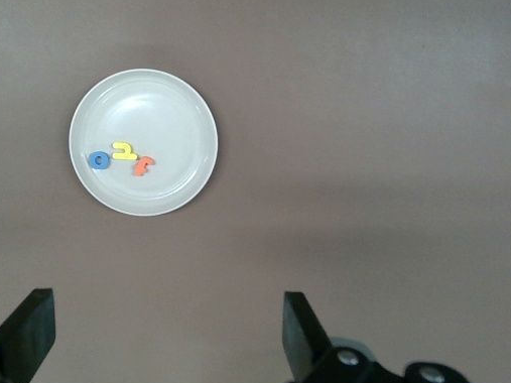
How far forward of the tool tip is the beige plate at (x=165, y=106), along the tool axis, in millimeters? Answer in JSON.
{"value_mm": 383}
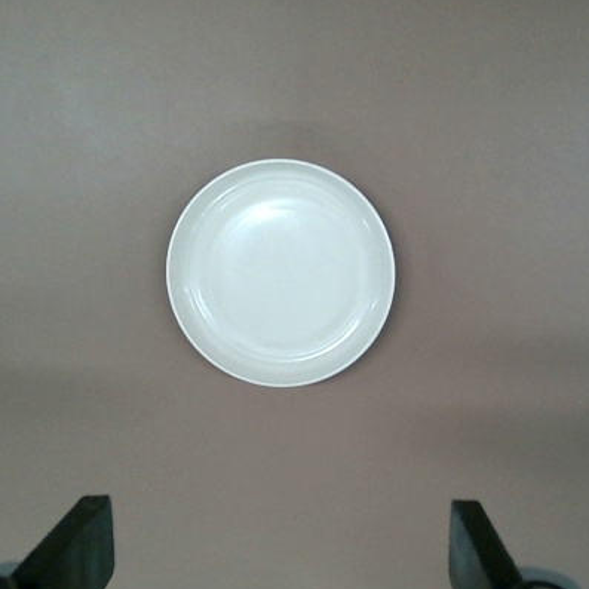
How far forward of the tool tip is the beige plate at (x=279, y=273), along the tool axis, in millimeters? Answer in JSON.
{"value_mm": 362}
